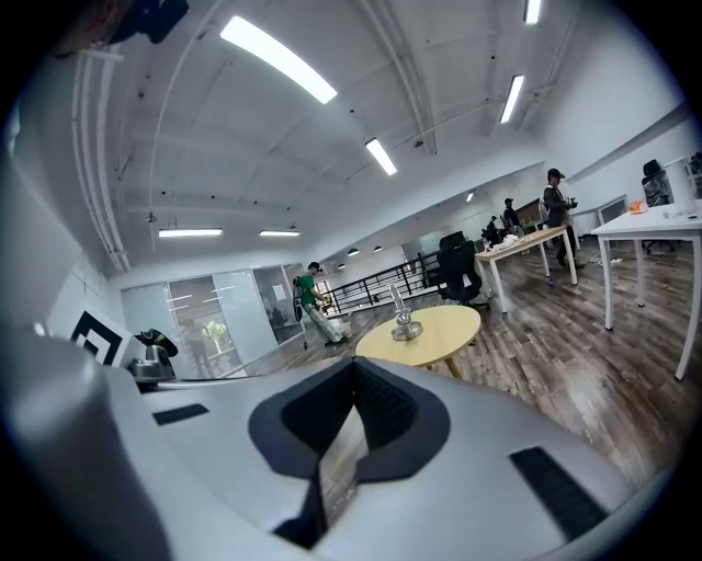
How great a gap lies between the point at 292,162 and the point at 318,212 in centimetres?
244.6

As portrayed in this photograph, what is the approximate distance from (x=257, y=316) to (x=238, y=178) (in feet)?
11.29

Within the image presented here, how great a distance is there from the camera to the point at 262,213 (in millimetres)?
3996

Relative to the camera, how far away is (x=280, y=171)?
3.10 metres

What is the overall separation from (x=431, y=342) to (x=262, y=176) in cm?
413.6

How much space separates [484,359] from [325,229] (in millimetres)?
5347

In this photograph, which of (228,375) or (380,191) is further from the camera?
(380,191)

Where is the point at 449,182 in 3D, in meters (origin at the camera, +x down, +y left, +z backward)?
(-2.341, -2.388, -3.476)

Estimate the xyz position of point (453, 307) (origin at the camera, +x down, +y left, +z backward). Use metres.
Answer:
(0.170, -0.549, -0.820)

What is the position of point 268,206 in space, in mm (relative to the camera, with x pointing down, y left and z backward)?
(-1945, 2365, -4132)

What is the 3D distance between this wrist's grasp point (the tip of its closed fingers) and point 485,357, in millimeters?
1704

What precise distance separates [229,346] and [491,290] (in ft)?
18.66

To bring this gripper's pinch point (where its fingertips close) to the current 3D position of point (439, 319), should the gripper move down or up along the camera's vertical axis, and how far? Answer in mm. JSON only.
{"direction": "down", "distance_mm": 162}

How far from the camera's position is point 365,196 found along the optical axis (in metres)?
4.56

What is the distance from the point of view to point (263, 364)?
10.331 ft

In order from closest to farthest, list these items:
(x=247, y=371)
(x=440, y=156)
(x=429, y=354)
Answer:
(x=429, y=354) → (x=247, y=371) → (x=440, y=156)

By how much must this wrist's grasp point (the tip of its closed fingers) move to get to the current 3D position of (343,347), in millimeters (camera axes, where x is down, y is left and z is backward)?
(1188, 154, -2627)

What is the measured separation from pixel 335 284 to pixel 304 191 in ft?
10.93

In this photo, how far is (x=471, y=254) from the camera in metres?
1.75

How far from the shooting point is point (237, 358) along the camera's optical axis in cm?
331.4

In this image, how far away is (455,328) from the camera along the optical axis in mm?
597

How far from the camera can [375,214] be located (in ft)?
15.01

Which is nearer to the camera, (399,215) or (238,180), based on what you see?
(238,180)

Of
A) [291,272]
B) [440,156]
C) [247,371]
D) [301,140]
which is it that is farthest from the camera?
[291,272]

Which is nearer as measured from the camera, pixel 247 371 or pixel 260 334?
pixel 247 371

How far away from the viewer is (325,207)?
17.152 ft

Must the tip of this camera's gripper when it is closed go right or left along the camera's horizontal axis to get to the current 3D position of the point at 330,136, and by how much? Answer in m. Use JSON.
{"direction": "left", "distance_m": 0.422}
